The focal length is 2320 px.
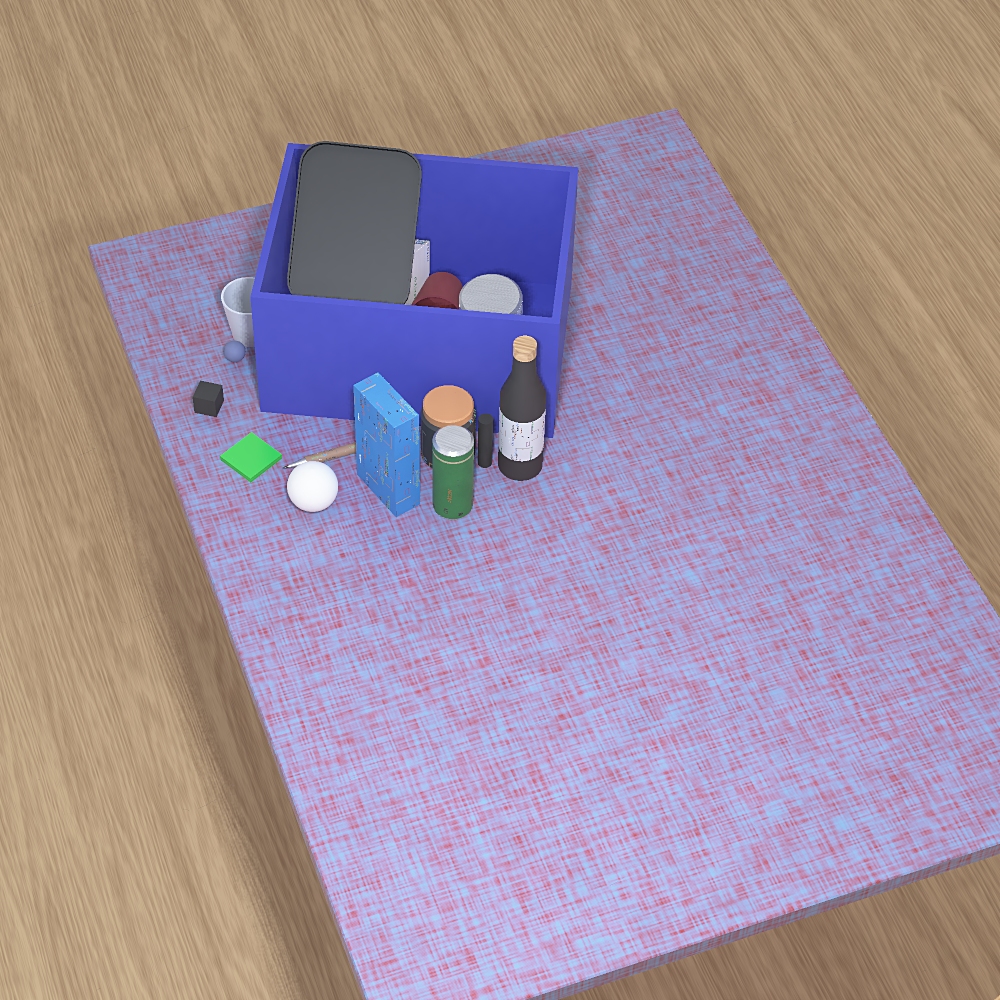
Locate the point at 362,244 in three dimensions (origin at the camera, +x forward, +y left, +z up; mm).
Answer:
(3066, 182, 338)

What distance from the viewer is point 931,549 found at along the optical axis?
3019mm

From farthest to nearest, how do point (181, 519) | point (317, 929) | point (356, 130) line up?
point (356, 130), point (181, 519), point (317, 929)

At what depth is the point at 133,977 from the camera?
10.778ft

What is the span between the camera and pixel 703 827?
274.0cm

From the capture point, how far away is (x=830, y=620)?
9.651ft

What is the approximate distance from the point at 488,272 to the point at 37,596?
3.153 feet

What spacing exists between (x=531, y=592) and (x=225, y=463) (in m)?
0.458

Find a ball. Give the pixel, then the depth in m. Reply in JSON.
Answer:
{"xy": [234, 351], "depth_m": 3.187}

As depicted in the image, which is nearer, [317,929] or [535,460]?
[535,460]

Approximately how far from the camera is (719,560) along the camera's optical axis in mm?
3001

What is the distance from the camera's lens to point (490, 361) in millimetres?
3028

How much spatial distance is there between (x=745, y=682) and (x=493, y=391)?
523 millimetres

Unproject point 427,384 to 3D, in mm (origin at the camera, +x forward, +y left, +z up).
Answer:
(3075, 96, 153)

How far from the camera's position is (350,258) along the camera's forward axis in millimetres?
3065

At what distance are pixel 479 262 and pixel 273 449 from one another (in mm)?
434

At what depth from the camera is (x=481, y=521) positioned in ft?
9.957

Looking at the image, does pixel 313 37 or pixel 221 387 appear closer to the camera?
pixel 221 387
